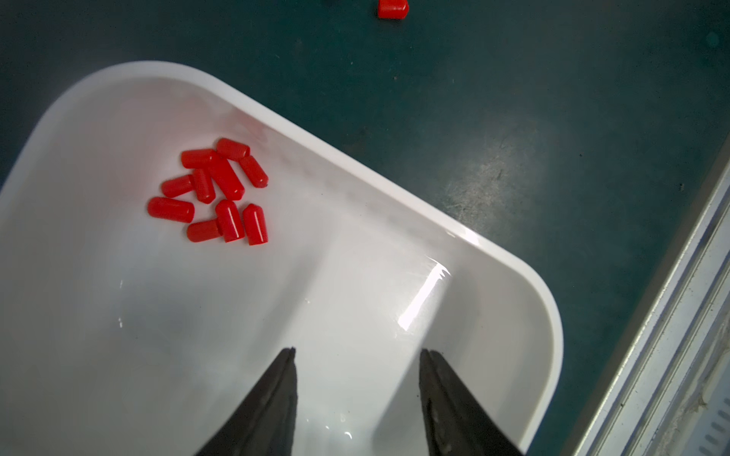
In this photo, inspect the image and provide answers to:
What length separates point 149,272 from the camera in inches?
6.15

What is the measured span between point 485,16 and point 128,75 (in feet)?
0.679

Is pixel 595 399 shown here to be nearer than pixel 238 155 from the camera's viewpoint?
No

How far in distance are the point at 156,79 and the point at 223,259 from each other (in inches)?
4.23

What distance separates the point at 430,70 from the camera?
0.173 metres

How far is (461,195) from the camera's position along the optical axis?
0.181m

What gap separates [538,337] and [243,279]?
6.74 inches

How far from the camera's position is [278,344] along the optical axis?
168 millimetres

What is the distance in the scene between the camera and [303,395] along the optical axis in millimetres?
172

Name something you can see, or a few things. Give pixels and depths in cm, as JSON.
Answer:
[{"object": "screw protection sleeves", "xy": [203, 186], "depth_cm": 15.3}]

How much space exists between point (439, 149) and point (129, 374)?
0.758 feet

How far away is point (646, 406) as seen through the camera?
0.700 feet

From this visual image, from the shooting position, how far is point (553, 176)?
0.190 metres

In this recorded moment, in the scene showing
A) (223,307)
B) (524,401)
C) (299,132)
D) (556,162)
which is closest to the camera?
(299,132)

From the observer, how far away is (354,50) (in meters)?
0.166

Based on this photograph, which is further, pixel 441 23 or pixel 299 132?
pixel 441 23

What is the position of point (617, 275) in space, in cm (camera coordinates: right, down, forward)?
(20.3, 3.9, 20.2)

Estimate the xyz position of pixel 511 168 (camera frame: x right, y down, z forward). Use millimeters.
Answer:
(109, -37, 185)
